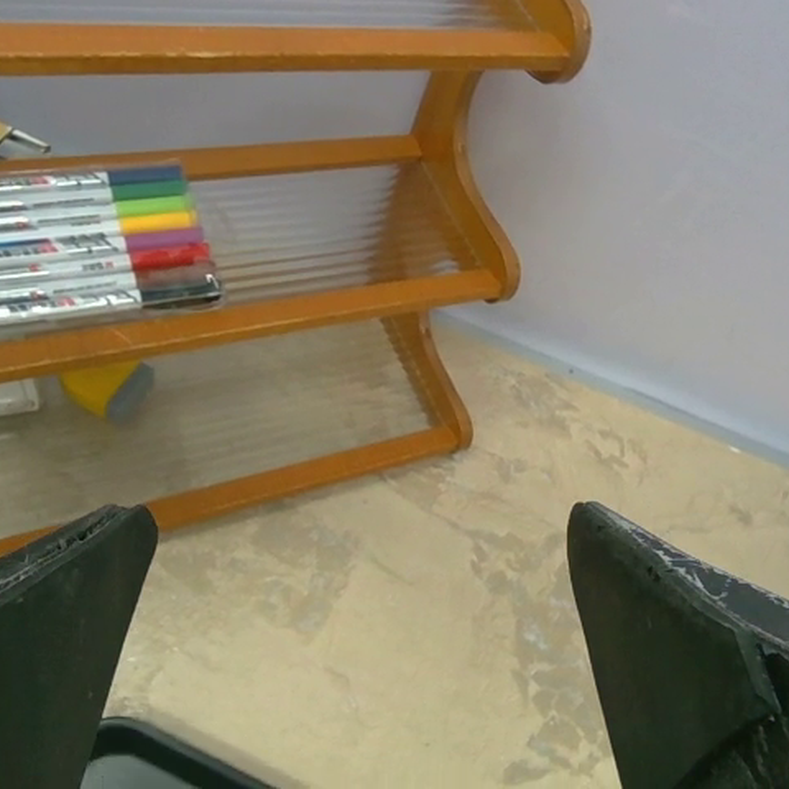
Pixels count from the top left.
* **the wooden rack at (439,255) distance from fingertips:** 13.5 inches
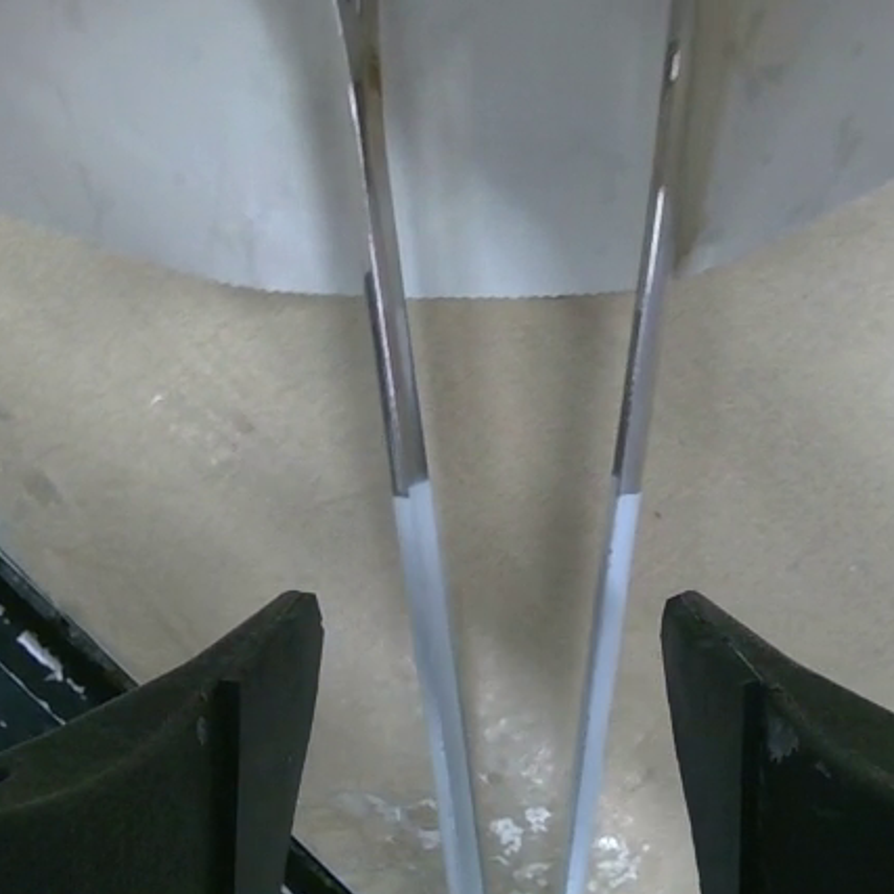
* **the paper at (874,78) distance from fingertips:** 5.1 inches
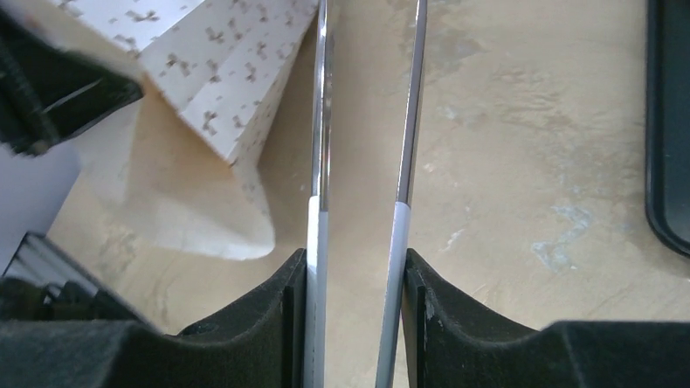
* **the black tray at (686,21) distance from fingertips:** 14.7 inches
